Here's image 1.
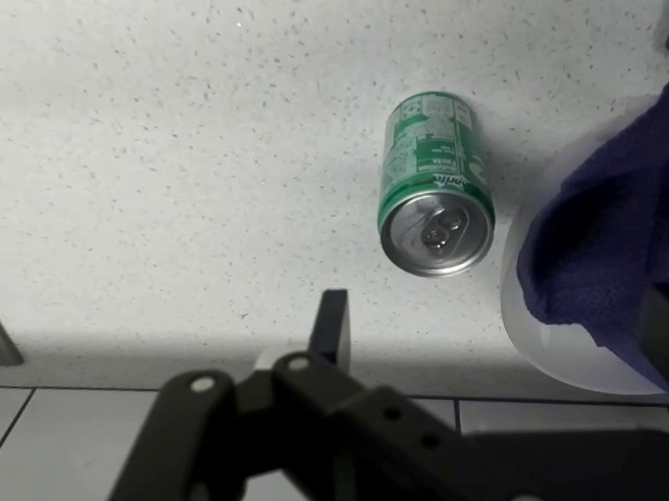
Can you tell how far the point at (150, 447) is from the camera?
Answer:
around 95 mm
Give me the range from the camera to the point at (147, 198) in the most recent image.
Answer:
around 390 mm
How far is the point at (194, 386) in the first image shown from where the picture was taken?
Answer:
around 110 mm
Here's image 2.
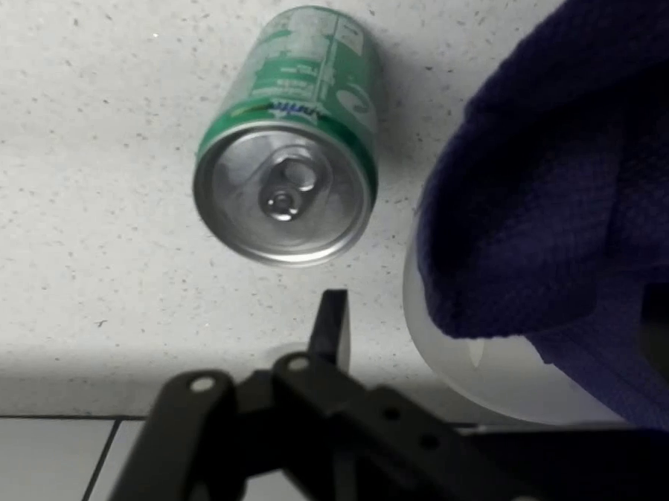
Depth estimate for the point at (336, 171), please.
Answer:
around 161 mm
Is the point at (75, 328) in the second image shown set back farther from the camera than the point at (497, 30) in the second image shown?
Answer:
yes
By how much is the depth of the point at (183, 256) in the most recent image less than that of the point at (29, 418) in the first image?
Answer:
196 mm
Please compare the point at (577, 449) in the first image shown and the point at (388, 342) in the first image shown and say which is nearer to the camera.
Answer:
the point at (577, 449) in the first image shown
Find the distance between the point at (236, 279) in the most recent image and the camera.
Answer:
around 334 mm
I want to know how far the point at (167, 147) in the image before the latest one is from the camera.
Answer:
around 361 mm
